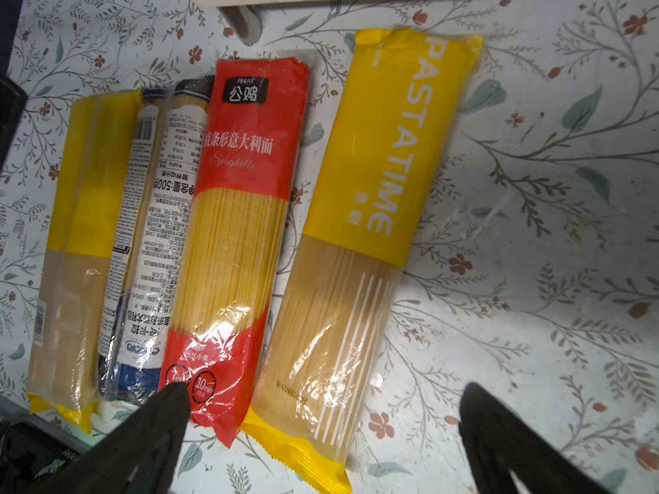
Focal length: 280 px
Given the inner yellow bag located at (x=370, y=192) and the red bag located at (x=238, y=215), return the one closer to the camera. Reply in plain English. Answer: Closer: the inner yellow bag
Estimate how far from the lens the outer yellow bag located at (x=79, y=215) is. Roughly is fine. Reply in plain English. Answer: Approximately 25 cm.
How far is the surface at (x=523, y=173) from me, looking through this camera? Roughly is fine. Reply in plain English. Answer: 19 cm or so.
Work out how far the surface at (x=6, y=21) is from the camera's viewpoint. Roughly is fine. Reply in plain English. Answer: I'd estimate 37 cm.
